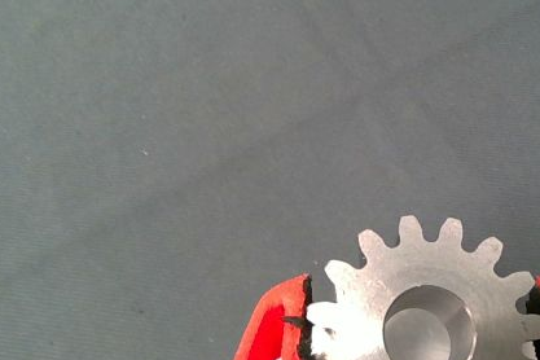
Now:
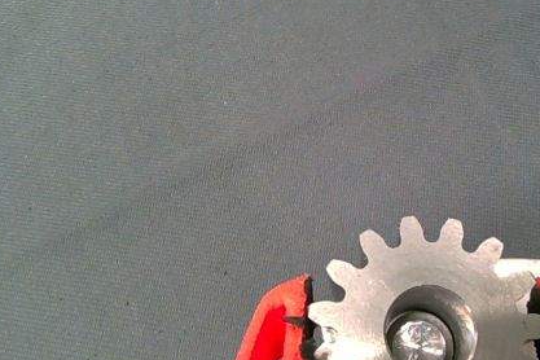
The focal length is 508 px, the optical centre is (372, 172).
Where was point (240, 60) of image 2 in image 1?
[160, 112]
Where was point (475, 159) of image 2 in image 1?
[371, 198]
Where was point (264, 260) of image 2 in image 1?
[176, 299]
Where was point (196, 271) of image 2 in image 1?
[114, 311]
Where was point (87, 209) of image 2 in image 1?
[17, 256]
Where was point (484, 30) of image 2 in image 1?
[384, 76]
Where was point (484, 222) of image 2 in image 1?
hidden
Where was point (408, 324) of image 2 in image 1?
moved
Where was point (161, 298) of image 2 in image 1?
[82, 337]
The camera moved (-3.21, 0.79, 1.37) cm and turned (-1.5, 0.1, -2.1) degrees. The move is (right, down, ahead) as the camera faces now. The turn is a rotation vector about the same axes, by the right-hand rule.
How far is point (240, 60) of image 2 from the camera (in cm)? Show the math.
In image 1: (160, 112)
Lens distortion: small
Without the rotation = (160, 112) rotated by (1.5, -0.1, 2.1) degrees = (161, 91)
Disparity in x = 161 - 240 = -79 px
Pixels from centre = 161 - 372 = -211 px
Depth = (focal length × move right - pixels from centre × move ahead) / disparity = (508 × (-3.21) - (-211) × 1.37) / (-79) = (-1630.68 - (-289.07)) / (-79) = -1341.61 / (-79) = 17.0 cm
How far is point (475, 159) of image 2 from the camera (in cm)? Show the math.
In image 1: (371, 198)
Lens distortion: small
Without the rotation = (371, 198) rotated by (1.5, -0.1, 2.1) degrees = (369, 185)
Disparity in x = 369 - 475 = -106 px
Pixels from centre = 369 - 372 = -3 px
Depth = (focal length × move right - pixels from centre × move ahead) / disparity = (508 × (-3.21) - (-3) × 1.37) / (-106) = (-1630.68 - (-4.11)) / (-106) = -1626.57 / (-106) = 15.3 cm
